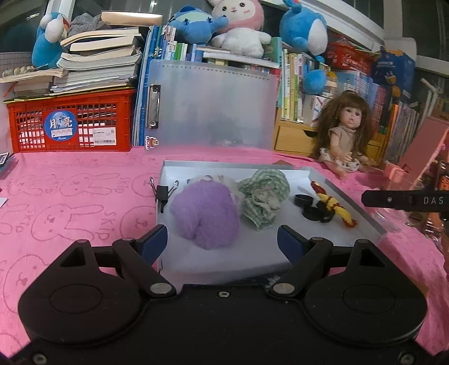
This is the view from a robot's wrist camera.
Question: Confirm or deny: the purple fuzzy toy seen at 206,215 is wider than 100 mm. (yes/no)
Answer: No

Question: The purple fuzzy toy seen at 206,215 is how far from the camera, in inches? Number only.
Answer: 8.4

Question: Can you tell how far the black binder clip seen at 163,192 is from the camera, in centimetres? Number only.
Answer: 25.4

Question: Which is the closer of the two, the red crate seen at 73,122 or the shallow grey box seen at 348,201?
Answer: shallow grey box

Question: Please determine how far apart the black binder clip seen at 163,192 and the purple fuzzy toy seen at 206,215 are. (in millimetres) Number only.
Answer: 74

